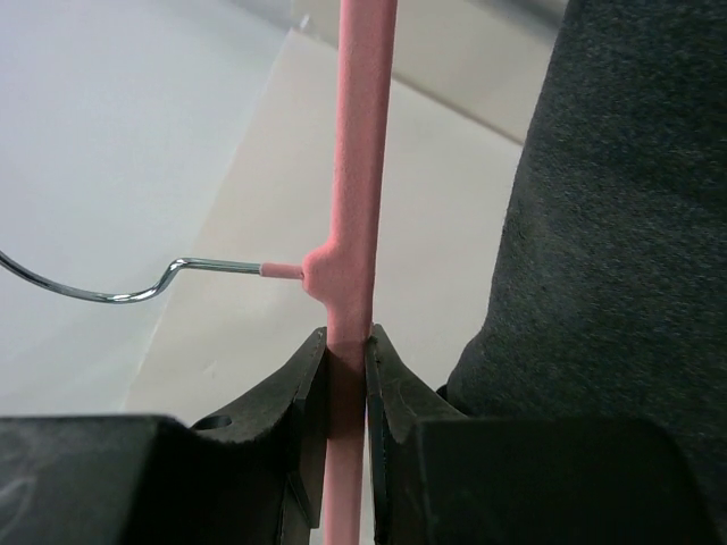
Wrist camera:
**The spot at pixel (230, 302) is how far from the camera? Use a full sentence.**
The distance between the lens and the spot at pixel (230, 302) is 77.8 cm.

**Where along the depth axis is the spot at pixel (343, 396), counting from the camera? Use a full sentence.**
From the lens, the spot at pixel (343, 396) is about 12.1 cm away.

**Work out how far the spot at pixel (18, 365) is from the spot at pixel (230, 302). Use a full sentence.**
The actual distance between the spot at pixel (18, 365) and the spot at pixel (230, 302) is close to 38.9 cm.

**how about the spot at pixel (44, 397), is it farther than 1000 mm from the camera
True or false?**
False.

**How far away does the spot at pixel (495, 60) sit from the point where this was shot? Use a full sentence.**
The camera sees the spot at pixel (495, 60) at a depth of 60.9 cm.

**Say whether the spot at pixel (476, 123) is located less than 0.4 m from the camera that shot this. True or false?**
False.

